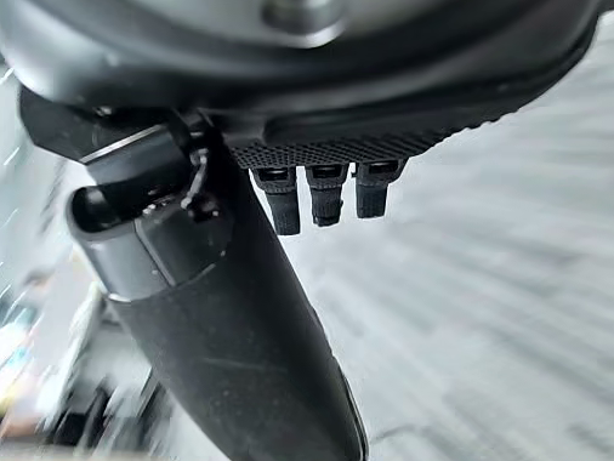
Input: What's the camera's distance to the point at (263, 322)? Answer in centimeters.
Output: 6.2
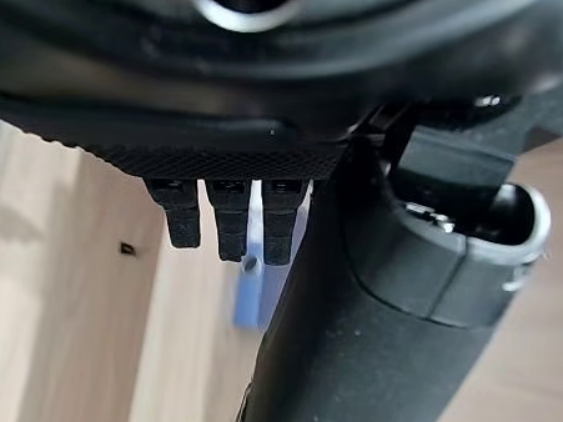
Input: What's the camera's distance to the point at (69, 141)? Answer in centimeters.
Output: 6.4
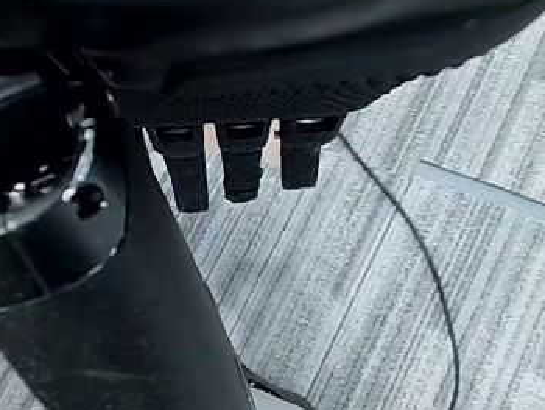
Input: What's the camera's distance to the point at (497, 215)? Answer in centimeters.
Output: 59.8
